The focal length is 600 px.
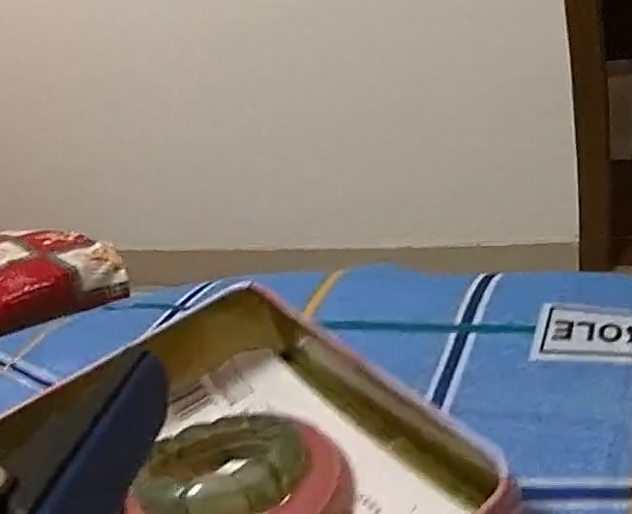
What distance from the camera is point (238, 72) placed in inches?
51.66

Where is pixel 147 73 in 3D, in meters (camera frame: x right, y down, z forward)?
(-0.431, -0.446, 1.394)

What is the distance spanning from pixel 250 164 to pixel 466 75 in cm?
56.9

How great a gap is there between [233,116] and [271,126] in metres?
0.10

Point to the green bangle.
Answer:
(220,468)

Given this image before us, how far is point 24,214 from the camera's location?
183.1cm

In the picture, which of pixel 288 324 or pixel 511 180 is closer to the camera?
pixel 288 324

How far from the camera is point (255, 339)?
0.880ft

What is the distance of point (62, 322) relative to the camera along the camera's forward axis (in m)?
0.35

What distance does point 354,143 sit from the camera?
1.32 metres

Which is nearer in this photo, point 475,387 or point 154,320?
point 475,387

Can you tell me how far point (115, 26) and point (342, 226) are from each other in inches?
30.12

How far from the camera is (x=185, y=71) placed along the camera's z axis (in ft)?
4.45

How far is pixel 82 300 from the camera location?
1.768 ft

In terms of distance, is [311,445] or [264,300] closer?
[311,445]

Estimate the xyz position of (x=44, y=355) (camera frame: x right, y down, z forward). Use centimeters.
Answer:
(-15.9, 6.0, 31.8)

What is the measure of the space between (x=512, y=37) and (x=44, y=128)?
1321 mm

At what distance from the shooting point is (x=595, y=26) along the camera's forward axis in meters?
1.01
